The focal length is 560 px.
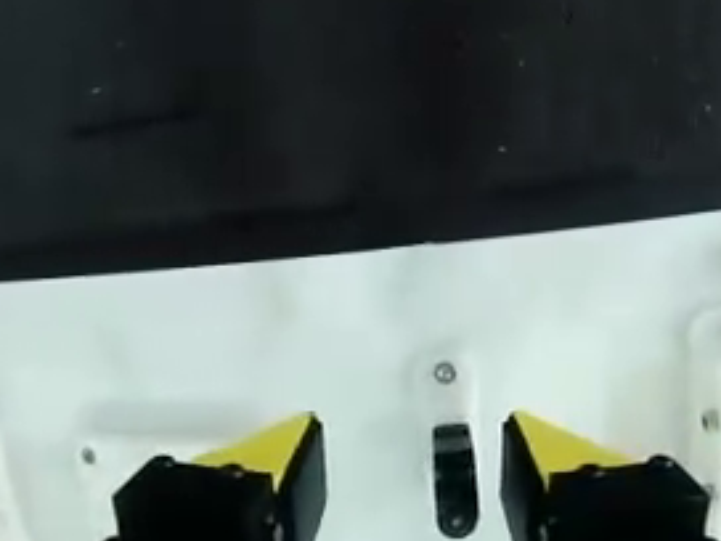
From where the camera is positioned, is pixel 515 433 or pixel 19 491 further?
pixel 19 491

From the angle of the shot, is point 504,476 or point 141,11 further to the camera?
point 141,11

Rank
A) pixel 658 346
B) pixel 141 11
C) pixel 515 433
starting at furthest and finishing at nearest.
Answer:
pixel 141 11 > pixel 658 346 > pixel 515 433

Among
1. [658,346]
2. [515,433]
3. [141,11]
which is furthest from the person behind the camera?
[141,11]

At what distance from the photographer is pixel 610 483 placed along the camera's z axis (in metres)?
0.080

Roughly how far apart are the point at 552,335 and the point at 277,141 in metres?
0.085

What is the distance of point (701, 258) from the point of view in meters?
0.124

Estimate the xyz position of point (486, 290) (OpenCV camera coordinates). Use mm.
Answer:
(30, 5, 131)

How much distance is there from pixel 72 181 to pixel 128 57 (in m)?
0.040

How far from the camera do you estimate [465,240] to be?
5.48 inches

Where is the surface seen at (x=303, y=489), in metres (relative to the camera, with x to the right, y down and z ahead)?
(-0.011, 0.040, 0.098)

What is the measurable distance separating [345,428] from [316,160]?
0.068m

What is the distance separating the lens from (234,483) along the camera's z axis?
0.285 feet

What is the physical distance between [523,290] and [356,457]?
0.194 ft

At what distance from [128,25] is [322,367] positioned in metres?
0.114

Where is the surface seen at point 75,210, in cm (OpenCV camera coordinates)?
(-8.6, -1.6, 15.2)

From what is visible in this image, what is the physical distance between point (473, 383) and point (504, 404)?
0.033ft

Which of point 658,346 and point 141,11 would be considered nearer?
point 658,346

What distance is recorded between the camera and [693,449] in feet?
0.391

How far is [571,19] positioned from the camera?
0.132 m

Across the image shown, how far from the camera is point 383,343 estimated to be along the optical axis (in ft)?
0.443

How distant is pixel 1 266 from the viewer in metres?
0.157

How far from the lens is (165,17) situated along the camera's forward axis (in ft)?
0.478
